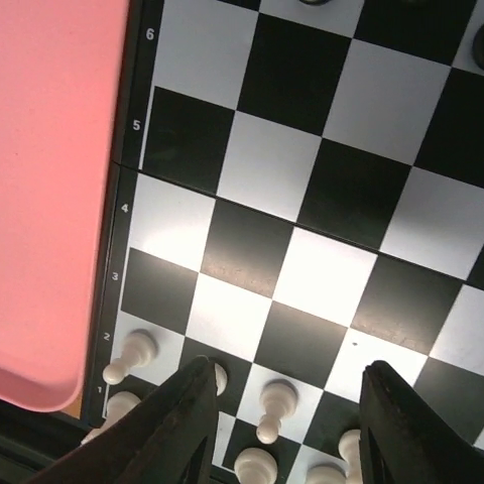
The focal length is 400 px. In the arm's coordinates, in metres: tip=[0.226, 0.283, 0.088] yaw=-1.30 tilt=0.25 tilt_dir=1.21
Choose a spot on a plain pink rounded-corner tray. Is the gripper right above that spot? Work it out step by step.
Plain pink rounded-corner tray: at (43, 57)
Where the gripper would land: (324, 286)
Offset right in the picture ≈ -0.119 m
Offset up in the picture ≈ 0.085 m
Picture right, in the arm's axes = (cos(yaw), sin(yaw)) = (cos(-1.30), sin(-1.30)) = (0.267, -0.964)
Picture up, in the arm's axes = (-sin(yaw), cos(yaw)) = (0.964, 0.267)
Move = offset right × picture right + offset up × picture up = -0.119 × (0.267, -0.964) + 0.085 × (0.964, 0.267) = (0.050, 0.137) m
Target = tip + move = (0.226, 0.283) + (0.050, 0.137) = (0.276, 0.420) m
Distance to move = √(0.050² + 0.137²) = 0.146 m
Lined up (within 0.02 m)? 0.146 ≥ 0.02, so no
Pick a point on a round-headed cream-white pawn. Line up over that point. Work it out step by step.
Round-headed cream-white pawn: at (254, 466)
Where the gripper would land: (324, 286)
Offset right in the picture ≈ -0.028 m
Offset up in the picture ≈ -0.086 m
Picture right, in the arm's axes = (cos(yaw), sin(yaw)) = (cos(-1.30), sin(-1.30)) = (0.267, -0.964)
Picture up, in the arm's axes = (-sin(yaw), cos(yaw)) = (0.964, 0.267)
Move = offset right × picture right + offset up × picture up = -0.028 × (0.267, -0.964) + (-0.086) × (0.964, 0.267) = (-0.090, 0.004) m
Target = tip + move = (0.226, 0.283) + (-0.090, 0.004) = (0.136, 0.287) m
Distance to move = √((-0.090)² + 0.004²) = 0.090 m
Lined up to begin with (within 0.02 m)? 0.090 ≥ 0.02, so no
